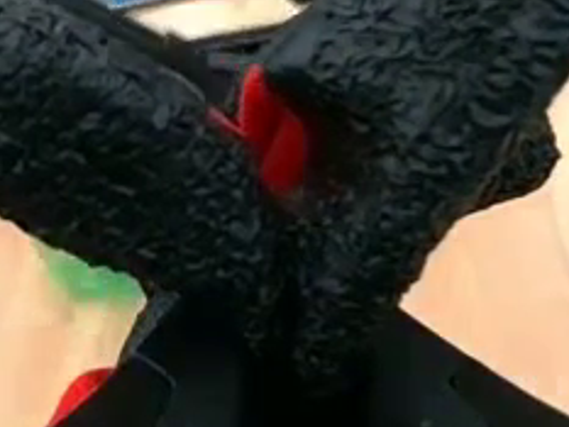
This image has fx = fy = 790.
What distance is pixel column 8, row 128 from the camera at? Round it.
Answer:
Approx. 8 cm.
What distance is the red strip at column 274, row 140 from the camera at? Round it.
Answer:
Approx. 9 cm.
What distance is pixel column 162, row 245 from the camera at? Round it.
Answer:
Approx. 8 cm.
What distance is pixel column 409, row 135 from the camera at? Round it.
Answer:
Approx. 8 cm.
What distance is pixel column 223, row 416 from the camera at? Round it.
Answer:
Approx. 7 cm.
What distance is pixel column 511, row 225 from the camera at? Round it.
Answer:
Approx. 47 cm.
What's the camera's distance to pixel column 540, row 369? Round it.
Answer:
Approx. 40 cm.
does pixel column 118, row 184 sit further than 20 cm away from the lens
Yes or no?
Answer:
No.
